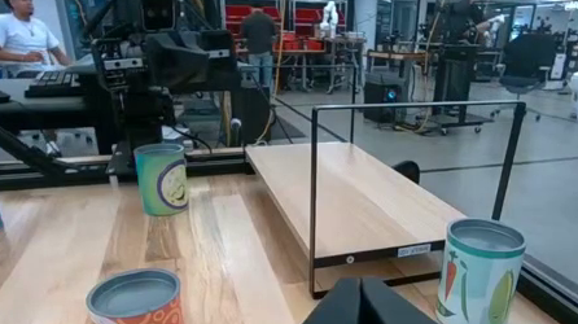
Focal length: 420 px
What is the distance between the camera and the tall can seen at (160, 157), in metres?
0.544 m
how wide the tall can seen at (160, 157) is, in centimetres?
6.1 cm
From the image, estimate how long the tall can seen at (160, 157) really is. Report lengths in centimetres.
9.8 cm
